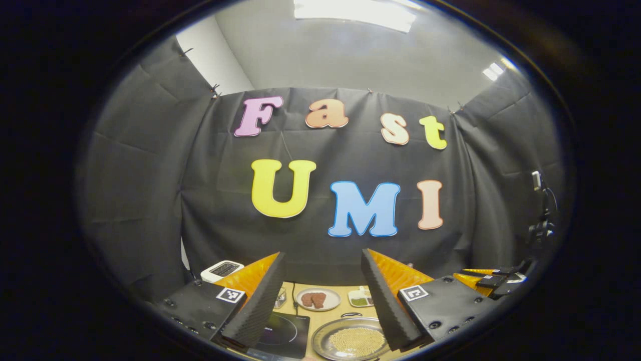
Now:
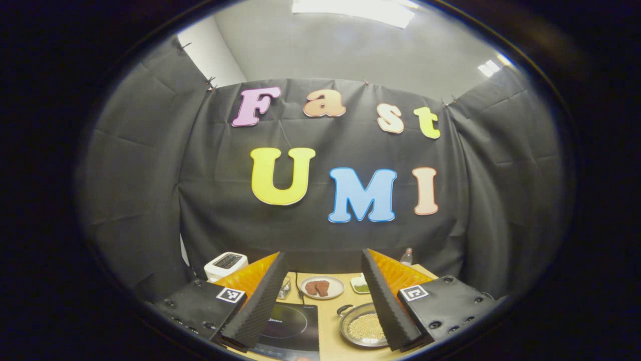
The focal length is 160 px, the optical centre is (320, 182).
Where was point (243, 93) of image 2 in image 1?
[246, 102]
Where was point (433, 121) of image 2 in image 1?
[440, 131]
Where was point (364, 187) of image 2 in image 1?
[366, 201]
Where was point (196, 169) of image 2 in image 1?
[198, 177]
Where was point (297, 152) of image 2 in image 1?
[297, 164]
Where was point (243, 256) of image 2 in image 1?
[240, 265]
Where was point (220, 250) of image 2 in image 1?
[219, 258]
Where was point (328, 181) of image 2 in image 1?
[329, 194]
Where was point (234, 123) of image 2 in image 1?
[236, 133]
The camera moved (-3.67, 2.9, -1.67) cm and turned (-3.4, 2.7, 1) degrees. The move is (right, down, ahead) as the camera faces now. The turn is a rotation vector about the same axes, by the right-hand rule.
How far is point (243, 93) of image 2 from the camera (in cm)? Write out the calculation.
Same point in image 1: (246, 102)
Lens distortion: too large to triangulate
Estimated depth ≈ 91.2 cm
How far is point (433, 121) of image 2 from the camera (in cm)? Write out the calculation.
Same point in image 1: (440, 131)
Lens distortion: too large to triangulate
Estimated depth ≈ 95.5 cm
